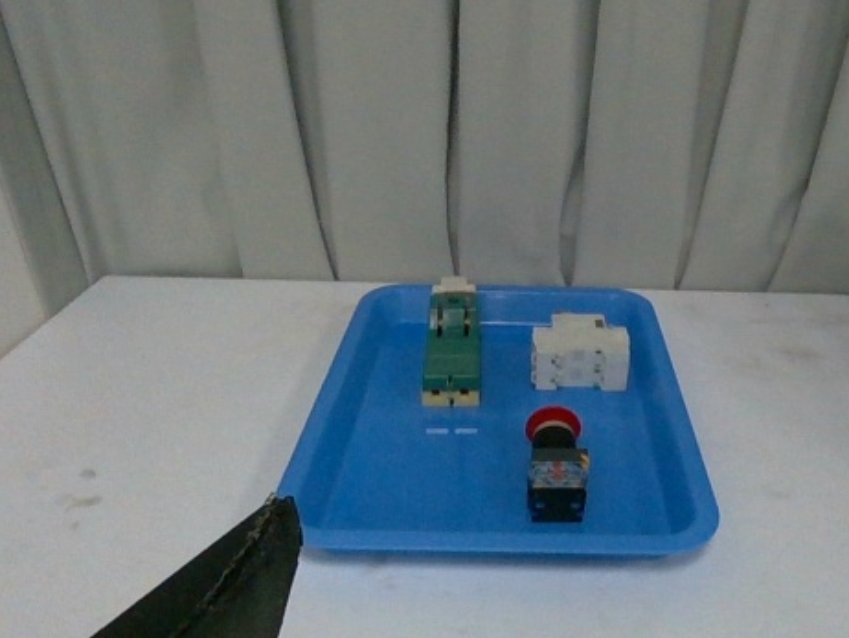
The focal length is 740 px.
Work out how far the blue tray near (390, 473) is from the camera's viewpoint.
50 centimetres

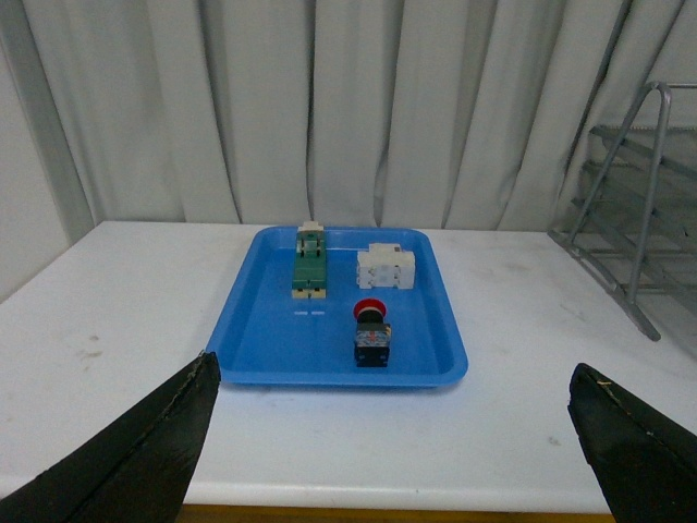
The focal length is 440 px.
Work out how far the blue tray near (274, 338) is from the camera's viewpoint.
50 centimetres

